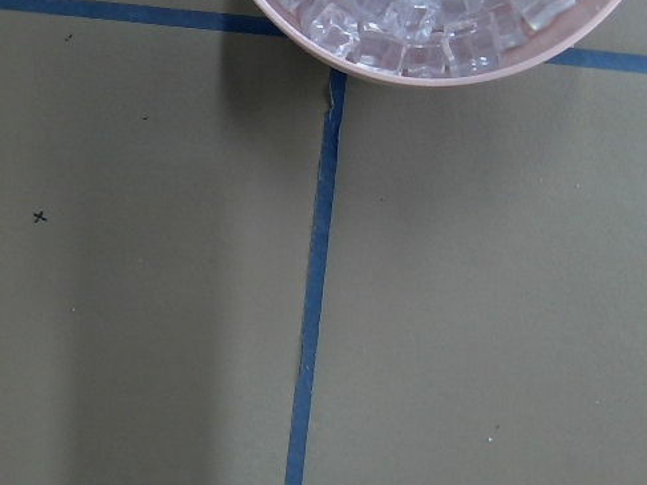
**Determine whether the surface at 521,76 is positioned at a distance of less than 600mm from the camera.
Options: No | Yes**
Yes

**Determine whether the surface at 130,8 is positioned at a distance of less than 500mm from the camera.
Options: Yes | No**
Yes

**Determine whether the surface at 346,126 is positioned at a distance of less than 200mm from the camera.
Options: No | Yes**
No

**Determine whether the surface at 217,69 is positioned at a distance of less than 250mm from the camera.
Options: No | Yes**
No

